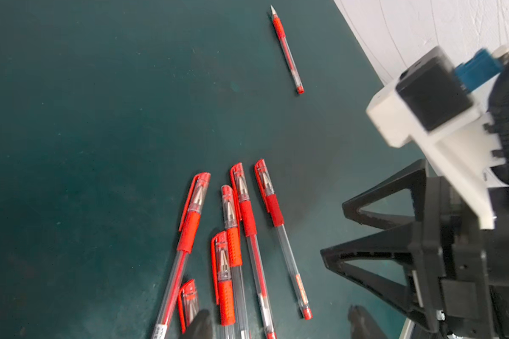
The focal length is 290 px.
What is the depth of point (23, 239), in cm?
16.1
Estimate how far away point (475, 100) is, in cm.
14.2
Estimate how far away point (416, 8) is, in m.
0.545
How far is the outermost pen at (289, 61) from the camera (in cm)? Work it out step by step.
Real span: about 13.7 cm
Edges: (271, 5), (301, 94)
Apparent span = sqrt((301 - 271)^2 + (94 - 5)^2) = 94 px
Distance = focal length * real span / apparent span = 290 * 13.7 / 94 = 42.3 cm
